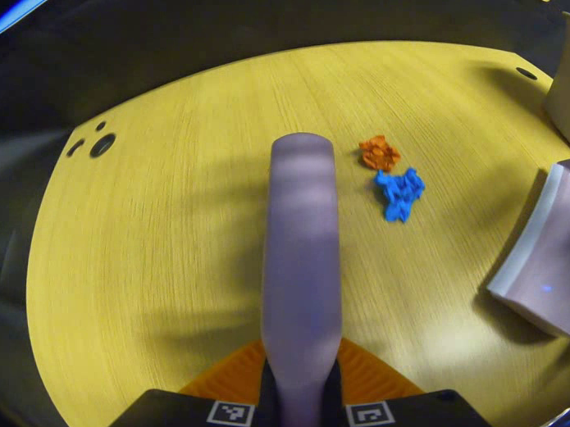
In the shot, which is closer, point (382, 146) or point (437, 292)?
point (437, 292)

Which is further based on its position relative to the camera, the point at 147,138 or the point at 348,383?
the point at 147,138

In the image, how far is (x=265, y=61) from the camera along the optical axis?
364 millimetres

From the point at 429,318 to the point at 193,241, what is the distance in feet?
0.668

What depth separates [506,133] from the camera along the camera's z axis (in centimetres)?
22.3

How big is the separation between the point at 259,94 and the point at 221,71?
5.20 inches

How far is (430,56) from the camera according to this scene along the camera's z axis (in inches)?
12.82

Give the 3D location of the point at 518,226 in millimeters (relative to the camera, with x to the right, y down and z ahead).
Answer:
(217, 12, 171)

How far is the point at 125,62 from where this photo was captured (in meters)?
0.328

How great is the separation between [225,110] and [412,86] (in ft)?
0.817

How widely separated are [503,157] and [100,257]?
0.454m

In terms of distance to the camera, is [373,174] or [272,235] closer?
[272,235]

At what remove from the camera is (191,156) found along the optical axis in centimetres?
27.2

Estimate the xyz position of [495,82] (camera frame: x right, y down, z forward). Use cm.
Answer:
(34.5, -25.4, 27.4)

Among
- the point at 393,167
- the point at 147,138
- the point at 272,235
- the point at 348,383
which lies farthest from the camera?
the point at 147,138

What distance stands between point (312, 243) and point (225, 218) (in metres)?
0.124

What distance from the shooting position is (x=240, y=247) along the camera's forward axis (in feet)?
0.684

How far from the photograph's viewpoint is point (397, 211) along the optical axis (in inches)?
7.84

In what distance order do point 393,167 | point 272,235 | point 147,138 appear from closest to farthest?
point 272,235 → point 393,167 → point 147,138

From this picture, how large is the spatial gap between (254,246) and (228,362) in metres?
0.117

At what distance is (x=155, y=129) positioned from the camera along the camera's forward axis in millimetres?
315

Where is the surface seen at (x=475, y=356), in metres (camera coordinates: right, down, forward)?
(0.145, 0.125, 0.132)

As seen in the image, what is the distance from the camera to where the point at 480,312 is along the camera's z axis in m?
0.149
